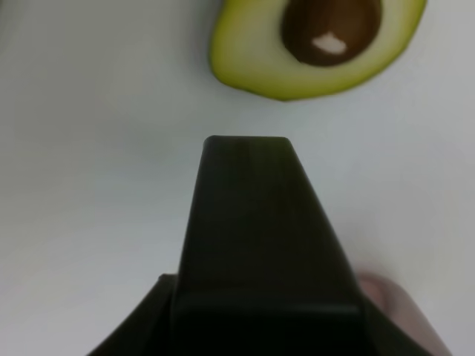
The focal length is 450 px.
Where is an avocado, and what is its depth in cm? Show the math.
Pixel: (283, 50)
Edges: (211, 50), (403, 50)
Apparent span = 403 − 211 = 192 px
True span ≈ 7.7 cm
Depth = focal length × true span / apparent span = 450 × 7.7 / 192 = 18.0 cm
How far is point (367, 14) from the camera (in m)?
0.168
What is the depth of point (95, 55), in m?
0.201
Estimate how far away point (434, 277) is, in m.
0.256
